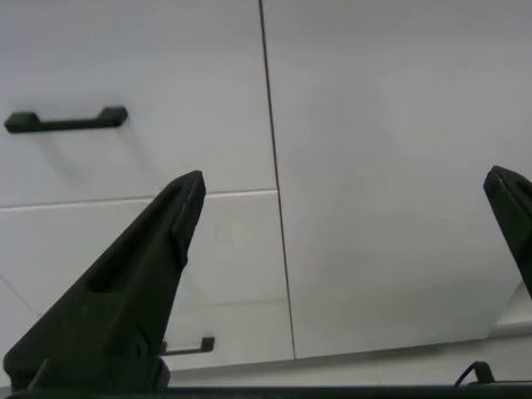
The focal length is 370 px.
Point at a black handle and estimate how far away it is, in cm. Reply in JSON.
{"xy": [24, 121], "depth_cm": 33.6}
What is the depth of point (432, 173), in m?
0.443
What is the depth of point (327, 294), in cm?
57.9
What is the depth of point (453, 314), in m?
0.666
